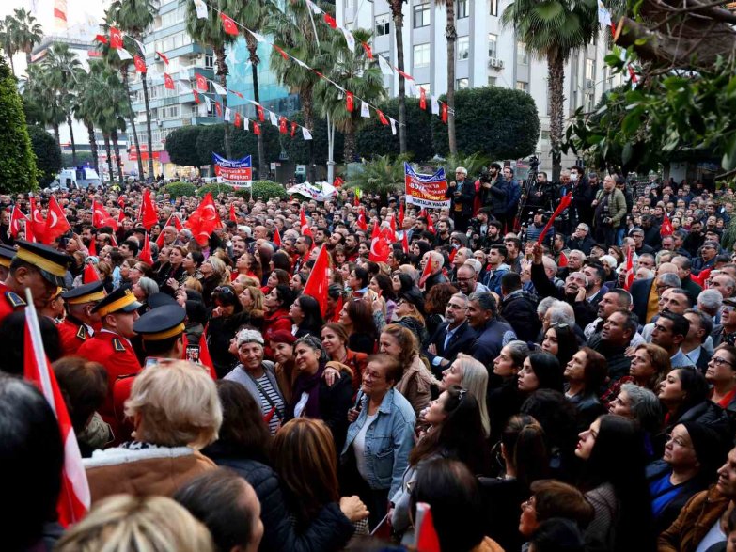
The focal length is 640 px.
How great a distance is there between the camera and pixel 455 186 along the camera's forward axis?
578 inches

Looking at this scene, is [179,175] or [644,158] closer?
[644,158]

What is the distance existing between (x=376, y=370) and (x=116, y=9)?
4328 cm

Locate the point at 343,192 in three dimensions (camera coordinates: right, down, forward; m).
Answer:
(-0.96, -3.27, 24.89)

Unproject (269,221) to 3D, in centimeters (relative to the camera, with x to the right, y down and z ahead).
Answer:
(-214, -118, 1371)

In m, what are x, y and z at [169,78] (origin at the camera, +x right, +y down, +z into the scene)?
(-7.07, -7.03, 22.51)

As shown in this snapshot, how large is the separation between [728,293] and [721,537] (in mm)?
4226

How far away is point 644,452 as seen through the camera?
323 centimetres

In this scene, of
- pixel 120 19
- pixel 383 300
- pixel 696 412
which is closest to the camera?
pixel 696 412

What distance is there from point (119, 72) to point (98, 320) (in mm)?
50553

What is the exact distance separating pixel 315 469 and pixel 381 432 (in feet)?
3.63

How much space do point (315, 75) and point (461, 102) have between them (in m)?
8.60

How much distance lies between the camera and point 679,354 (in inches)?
205

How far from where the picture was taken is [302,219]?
47.1 feet

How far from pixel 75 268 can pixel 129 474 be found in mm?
7330

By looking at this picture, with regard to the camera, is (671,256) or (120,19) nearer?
(671,256)

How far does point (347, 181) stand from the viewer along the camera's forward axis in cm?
2422

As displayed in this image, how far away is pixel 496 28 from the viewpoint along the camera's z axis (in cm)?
4038

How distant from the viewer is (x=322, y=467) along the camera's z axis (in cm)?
291

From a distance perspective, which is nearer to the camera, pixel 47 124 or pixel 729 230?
pixel 729 230

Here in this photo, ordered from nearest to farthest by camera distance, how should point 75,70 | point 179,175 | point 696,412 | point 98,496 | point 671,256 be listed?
1. point 98,496
2. point 696,412
3. point 671,256
4. point 75,70
5. point 179,175

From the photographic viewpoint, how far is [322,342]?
510 cm

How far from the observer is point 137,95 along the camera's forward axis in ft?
256
